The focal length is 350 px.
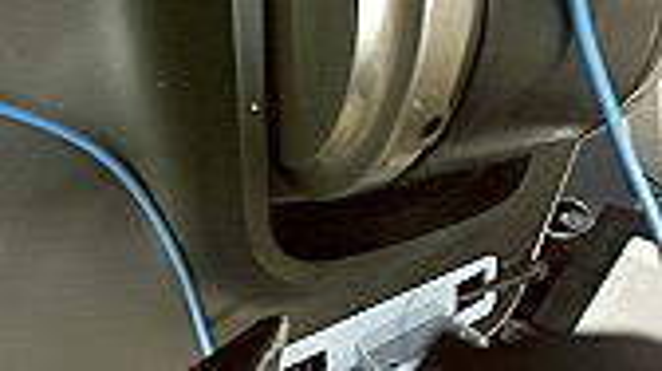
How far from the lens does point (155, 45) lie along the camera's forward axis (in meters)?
0.125

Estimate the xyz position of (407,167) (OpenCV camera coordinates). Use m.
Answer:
(0.026, -0.009, 0.112)

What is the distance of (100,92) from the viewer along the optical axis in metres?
0.123

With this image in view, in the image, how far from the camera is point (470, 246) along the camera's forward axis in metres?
0.259

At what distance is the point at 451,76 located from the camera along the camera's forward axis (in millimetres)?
89

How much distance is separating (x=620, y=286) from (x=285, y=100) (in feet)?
3.370

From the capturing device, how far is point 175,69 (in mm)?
127

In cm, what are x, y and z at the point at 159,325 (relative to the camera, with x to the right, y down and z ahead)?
(-7.1, 5.5, 14.9)

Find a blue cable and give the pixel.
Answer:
(147, 207)

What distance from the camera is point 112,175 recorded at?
0.129m

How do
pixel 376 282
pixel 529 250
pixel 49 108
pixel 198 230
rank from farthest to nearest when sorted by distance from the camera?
pixel 529 250
pixel 376 282
pixel 198 230
pixel 49 108

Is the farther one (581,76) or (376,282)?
(376,282)

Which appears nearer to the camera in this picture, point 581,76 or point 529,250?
point 581,76

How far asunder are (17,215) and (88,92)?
47mm

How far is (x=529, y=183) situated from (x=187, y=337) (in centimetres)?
27.0

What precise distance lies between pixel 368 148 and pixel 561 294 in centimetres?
100.1

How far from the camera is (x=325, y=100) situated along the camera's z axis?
0.336 ft

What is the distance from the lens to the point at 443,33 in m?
0.081
